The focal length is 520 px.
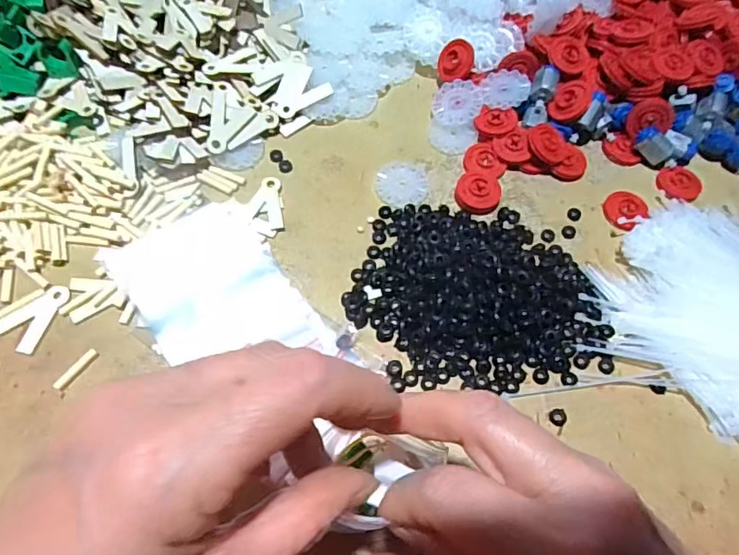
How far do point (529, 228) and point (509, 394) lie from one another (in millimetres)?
124

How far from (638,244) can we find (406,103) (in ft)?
0.68

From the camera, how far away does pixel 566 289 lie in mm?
336

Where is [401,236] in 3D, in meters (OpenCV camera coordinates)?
(0.022, -0.028, 0.355)

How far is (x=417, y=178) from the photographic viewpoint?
387 mm

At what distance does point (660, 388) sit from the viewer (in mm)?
321

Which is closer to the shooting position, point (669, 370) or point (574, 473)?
point (574, 473)

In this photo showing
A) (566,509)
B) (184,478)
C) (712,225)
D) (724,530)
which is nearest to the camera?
(184,478)

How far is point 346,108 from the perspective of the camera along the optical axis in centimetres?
41.2

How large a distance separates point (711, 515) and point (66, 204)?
1.446 feet

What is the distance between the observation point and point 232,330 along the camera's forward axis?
325 millimetres

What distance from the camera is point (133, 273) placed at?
33.7cm

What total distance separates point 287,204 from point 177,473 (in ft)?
0.89

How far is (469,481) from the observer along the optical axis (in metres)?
0.17

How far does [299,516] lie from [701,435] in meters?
0.27

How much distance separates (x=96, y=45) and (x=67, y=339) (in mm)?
228

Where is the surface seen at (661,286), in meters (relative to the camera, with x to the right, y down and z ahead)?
(0.193, 0.006, 0.342)

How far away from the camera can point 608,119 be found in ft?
1.32

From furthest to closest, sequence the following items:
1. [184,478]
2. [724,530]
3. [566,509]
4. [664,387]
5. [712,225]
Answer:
[712,225]
[664,387]
[724,530]
[566,509]
[184,478]

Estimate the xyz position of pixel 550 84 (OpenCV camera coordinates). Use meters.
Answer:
(0.140, -0.149, 0.398)

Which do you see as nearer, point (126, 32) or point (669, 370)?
point (669, 370)

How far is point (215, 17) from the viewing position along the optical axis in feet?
1.35
